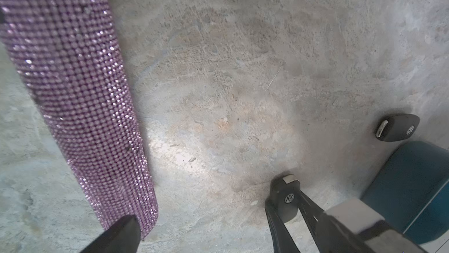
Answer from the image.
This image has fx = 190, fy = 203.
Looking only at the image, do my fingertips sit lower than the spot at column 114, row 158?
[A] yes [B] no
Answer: [A] yes
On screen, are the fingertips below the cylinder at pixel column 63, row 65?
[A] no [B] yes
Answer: [B] yes
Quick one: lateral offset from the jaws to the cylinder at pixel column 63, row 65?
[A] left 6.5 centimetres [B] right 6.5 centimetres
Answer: [A] left 6.5 centimetres
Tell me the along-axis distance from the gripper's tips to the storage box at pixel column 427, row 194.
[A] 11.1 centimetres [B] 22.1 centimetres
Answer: [A] 11.1 centimetres
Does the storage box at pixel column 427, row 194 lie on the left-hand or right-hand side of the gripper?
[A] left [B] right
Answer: [B] right
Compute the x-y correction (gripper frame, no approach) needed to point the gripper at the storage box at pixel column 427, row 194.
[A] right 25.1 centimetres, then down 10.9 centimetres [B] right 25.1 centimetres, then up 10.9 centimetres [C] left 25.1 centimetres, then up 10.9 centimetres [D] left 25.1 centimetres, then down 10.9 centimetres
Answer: [A] right 25.1 centimetres, then down 10.9 centimetres
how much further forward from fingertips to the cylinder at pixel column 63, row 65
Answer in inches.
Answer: 0.5 inches
